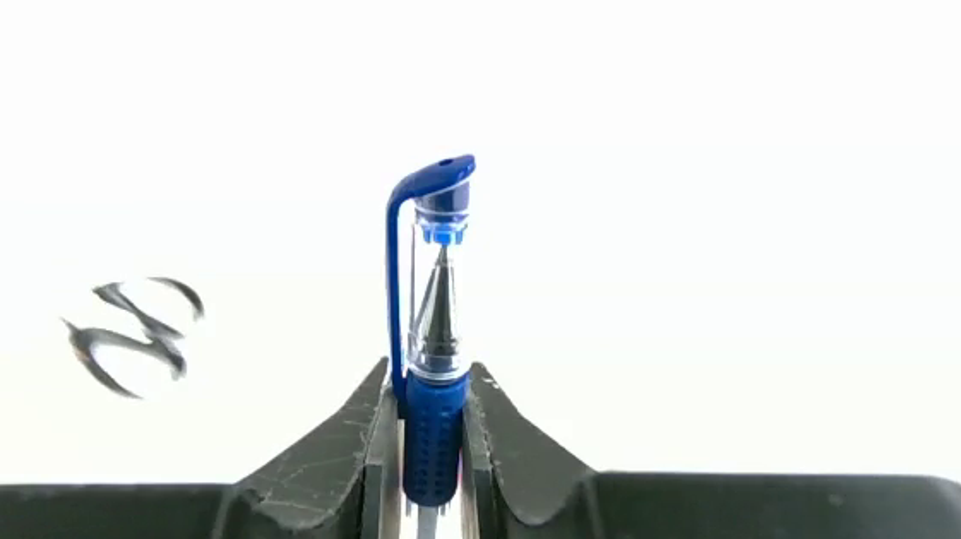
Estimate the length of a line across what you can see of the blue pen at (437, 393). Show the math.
Actual size ≈ 1.2 cm
Edges: (395, 393), (465, 394)
Size in the image = √((465 − 395)² + (394 − 393)²) = 70 px
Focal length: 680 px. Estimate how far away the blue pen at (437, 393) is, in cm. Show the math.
Distance from the camera = focal length × actual size / size in the image = 680 × 1.2 / 70 = 11.7 cm
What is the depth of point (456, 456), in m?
0.119
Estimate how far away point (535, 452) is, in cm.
9.0
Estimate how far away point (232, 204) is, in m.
0.377
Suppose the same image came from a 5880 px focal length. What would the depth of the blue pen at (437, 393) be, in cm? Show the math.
Distance from the camera = focal length × actual size / size in the image = 5880 × 1.2 / 70 = 100.8 cm
